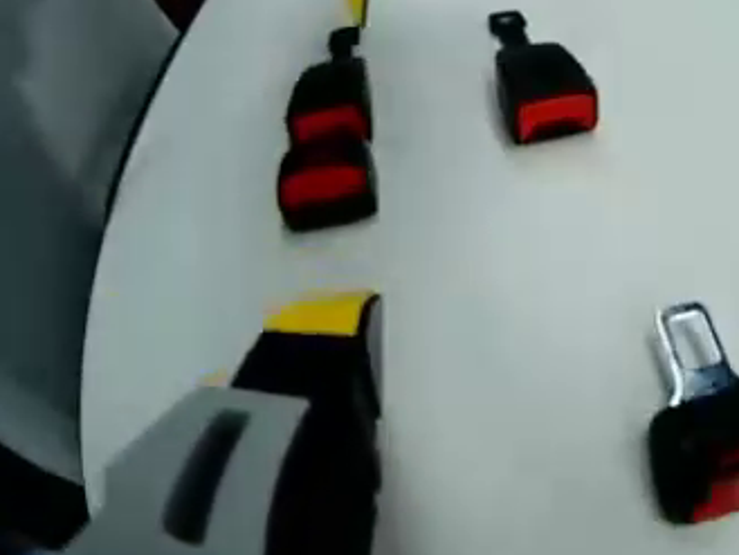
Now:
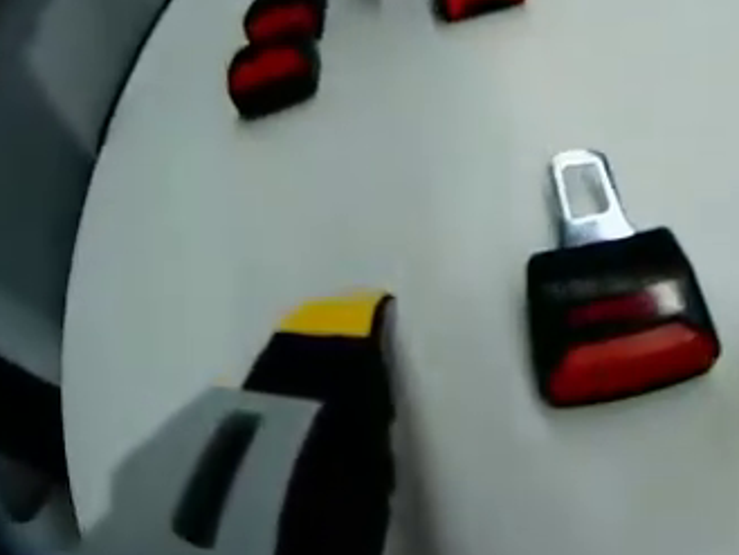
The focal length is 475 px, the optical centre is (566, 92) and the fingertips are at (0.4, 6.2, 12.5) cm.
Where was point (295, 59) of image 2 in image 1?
[354, 177]
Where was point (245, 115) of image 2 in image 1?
[294, 227]
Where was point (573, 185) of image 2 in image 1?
[681, 337]
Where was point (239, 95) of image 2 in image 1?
[289, 208]
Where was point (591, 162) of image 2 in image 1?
[695, 316]
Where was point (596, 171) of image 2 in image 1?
[699, 324]
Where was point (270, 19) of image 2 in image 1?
[317, 118]
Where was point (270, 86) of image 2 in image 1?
[327, 204]
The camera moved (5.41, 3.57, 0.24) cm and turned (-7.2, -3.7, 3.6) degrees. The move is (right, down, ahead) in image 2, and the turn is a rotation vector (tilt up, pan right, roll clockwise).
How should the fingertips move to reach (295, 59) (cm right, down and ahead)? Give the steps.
In image 1: (354, 177)
Lens distortion: too large to triangulate
Depth ≈ 21.2 cm
Right of the camera ≈ -13.7 cm
Down from the camera ≈ -1.7 cm
From the fingertips = (right, down, depth) - fingertips = (-13.7, -1.7, 21.2) - (0.4, 6.2, 12.5) = (-14.1, -7.9, 8.7) cm
Would the fingertips close on that exact spot? no
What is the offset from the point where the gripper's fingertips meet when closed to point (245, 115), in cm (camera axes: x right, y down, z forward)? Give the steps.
In image 1: (294, 227)
Lens distortion: too large to triangulate
Depth ≈ 21.2 cm
Right of the camera ≈ -17.2 cm
Down from the camera ≈ 1.2 cm
From the fingertips = (right, down, depth) - fingertips = (-17.2, 1.2, 21.2) - (0.4, 6.2, 12.5) = (-17.6, -5.0, 8.7) cm
Would the fingertips close on that exact spot? no
